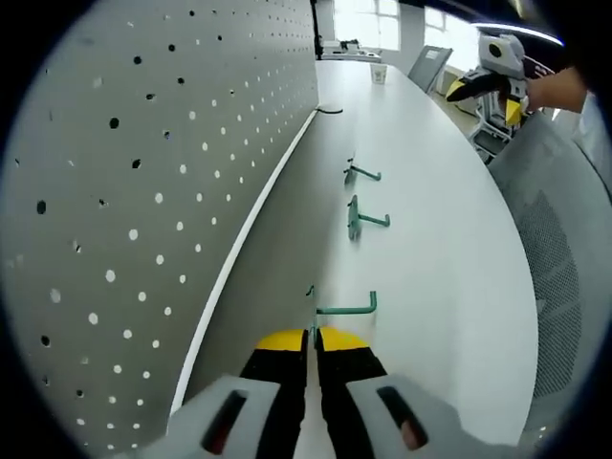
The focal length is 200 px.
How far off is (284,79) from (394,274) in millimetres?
267

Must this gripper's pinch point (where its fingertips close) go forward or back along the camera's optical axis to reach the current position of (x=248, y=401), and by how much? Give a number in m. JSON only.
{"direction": "back", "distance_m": 0.080}

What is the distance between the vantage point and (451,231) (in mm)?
182

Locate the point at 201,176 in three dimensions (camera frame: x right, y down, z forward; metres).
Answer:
(-0.076, -0.040, 0.123)

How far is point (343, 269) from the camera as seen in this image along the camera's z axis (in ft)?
0.560

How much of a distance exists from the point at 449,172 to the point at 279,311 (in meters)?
0.298

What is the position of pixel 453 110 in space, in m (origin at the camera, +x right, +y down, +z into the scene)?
(2.758, -2.363, 2.568)

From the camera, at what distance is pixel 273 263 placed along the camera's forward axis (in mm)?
179

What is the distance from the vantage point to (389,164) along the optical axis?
0.254 metres

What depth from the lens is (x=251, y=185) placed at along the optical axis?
0.640 feet

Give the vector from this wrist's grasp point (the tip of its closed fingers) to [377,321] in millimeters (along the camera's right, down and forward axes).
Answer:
(55, 18, 16)

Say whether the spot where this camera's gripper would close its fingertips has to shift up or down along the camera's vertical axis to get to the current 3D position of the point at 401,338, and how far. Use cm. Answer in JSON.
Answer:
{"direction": "down", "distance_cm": 3.0}

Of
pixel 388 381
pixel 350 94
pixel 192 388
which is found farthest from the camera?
pixel 350 94

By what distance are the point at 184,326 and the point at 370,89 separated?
2.457ft

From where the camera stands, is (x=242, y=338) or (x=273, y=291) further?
(x=273, y=291)

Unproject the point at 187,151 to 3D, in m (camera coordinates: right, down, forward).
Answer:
(-0.078, -0.053, 0.105)

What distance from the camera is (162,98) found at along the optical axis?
0.228ft

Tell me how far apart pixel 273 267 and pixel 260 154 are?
0.119 m

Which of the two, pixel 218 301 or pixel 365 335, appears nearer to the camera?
pixel 365 335

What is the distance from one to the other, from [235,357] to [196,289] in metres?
0.062

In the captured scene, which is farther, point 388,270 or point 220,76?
point 388,270

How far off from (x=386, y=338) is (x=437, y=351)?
0.157 feet

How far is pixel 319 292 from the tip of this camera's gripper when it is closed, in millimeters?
38

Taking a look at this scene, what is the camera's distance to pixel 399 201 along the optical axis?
213mm

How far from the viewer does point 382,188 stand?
0.742 feet

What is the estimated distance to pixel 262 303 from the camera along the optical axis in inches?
6.18

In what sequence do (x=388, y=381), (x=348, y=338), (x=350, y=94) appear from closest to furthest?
(x=388, y=381) < (x=348, y=338) < (x=350, y=94)
